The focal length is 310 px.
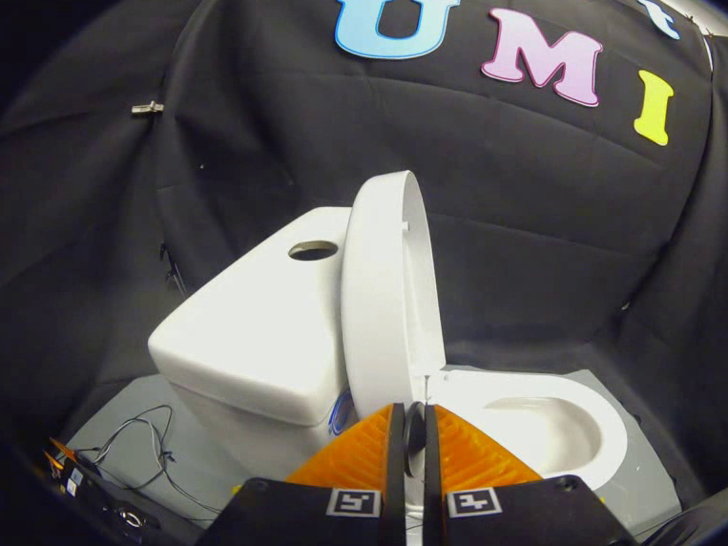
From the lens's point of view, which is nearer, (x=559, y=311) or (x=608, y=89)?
(x=608, y=89)

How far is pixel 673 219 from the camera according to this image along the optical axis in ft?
2.182

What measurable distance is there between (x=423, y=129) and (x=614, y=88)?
64.1 centimetres

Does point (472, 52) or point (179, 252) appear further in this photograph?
point (179, 252)

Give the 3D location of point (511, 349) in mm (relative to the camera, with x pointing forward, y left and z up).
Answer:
(1140, -606, -374)

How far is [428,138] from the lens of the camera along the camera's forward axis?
0.725 m

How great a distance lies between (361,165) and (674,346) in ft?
4.511

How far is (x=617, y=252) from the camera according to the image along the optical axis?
80.5 centimetres

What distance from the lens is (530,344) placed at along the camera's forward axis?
111.9 centimetres

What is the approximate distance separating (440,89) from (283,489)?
86.8 centimetres

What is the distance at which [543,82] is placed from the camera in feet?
1.855

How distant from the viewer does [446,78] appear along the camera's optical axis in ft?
2.032

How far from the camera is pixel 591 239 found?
31.55 inches

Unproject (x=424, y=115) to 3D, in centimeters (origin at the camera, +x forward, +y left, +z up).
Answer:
(68.8, -13.7, 47.2)

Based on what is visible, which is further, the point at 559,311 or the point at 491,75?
the point at 559,311

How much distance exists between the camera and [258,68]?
64.1cm

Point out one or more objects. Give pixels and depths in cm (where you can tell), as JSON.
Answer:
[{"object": "open bowl", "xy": [562, 423], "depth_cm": 51.4}, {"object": "grey floor panel", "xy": [648, 489]}, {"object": "tank", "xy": [256, 327]}]

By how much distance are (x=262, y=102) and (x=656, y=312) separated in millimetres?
1630
